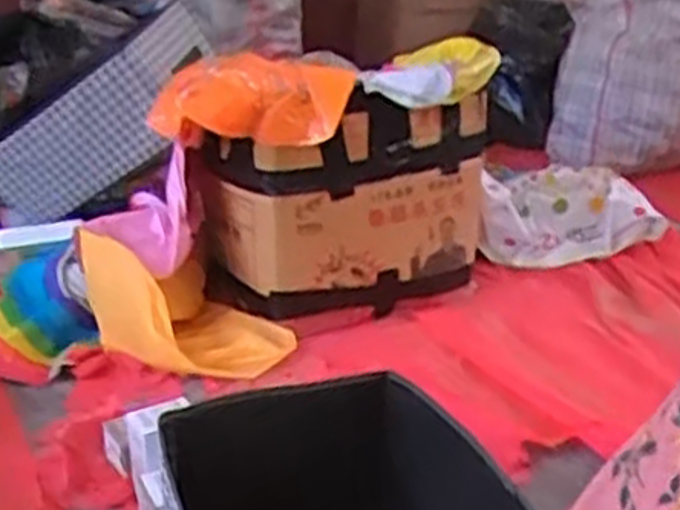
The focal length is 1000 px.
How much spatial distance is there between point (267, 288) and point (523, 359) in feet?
1.41

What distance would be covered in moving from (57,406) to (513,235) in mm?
965

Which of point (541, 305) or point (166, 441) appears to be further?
point (541, 305)

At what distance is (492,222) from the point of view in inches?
77.11

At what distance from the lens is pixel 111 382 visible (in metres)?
1.48

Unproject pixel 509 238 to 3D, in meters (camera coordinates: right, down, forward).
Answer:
(0.330, -0.033, 1.983)

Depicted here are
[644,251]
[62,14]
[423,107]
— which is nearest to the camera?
[423,107]

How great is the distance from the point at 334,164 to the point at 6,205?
632mm

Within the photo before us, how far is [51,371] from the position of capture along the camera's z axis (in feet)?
5.00

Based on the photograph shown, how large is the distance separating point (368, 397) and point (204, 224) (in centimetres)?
55.7

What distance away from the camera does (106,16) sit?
7.810 ft

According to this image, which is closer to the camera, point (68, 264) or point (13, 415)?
point (13, 415)

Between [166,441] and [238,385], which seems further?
[238,385]

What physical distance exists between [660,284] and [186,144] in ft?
2.94

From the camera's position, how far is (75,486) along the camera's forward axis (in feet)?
4.14

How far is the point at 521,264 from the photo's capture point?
1.96 metres

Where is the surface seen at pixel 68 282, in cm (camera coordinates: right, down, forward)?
(-45.7, 4.6, 166.7)

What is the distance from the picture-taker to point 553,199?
208.0 cm

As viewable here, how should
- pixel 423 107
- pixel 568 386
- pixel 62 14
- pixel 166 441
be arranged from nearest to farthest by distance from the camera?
pixel 166 441 < pixel 568 386 < pixel 423 107 < pixel 62 14

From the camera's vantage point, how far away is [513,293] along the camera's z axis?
1849 mm

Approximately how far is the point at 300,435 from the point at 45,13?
1563 millimetres

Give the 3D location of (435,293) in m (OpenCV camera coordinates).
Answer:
(0.168, 0.067, 1.782)

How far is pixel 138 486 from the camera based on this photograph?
117.4 centimetres
